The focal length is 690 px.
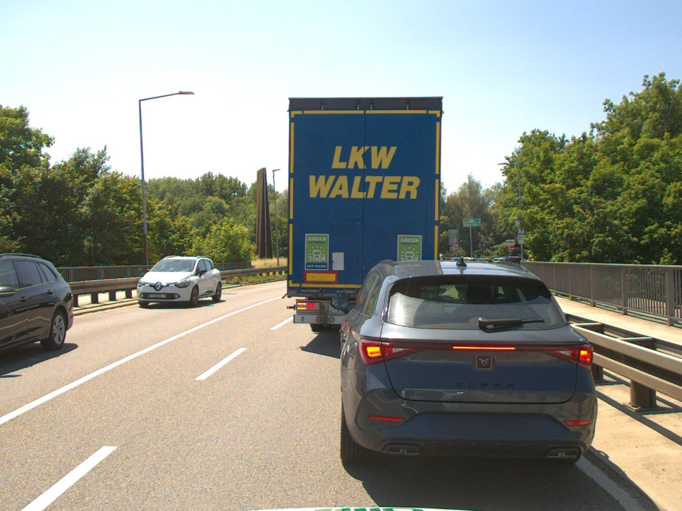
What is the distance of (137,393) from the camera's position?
24.6 ft

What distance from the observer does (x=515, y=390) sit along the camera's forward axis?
13.5 feet

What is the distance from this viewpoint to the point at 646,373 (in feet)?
18.2

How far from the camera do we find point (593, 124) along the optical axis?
67.8 metres

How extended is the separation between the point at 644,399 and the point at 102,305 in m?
16.7

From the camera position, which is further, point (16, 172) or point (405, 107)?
point (16, 172)

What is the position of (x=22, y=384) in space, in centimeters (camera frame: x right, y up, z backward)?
(-371, -143, -800)

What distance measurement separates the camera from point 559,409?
13.5ft

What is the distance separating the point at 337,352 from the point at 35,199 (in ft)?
75.7

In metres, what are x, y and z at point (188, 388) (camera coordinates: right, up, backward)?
(-1.74, -1.44, -7.84)

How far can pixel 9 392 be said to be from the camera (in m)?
7.61

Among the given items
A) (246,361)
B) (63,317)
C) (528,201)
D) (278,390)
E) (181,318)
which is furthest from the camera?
(528,201)

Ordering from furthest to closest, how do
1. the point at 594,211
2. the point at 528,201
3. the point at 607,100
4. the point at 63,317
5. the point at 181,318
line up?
the point at 607,100, the point at 528,201, the point at 594,211, the point at 181,318, the point at 63,317

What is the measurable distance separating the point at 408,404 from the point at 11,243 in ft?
90.1

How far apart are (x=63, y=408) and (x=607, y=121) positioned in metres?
67.7

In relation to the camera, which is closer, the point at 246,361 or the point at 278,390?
the point at 278,390

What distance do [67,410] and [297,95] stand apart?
658cm

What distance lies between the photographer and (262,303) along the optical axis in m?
21.8

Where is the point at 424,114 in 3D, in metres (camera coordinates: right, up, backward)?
(1.37, 2.22, -11.40)

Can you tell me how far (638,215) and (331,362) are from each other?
38.4 meters

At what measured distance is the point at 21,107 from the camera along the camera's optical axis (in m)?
33.7

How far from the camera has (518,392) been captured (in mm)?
4135

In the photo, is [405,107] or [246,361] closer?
[246,361]
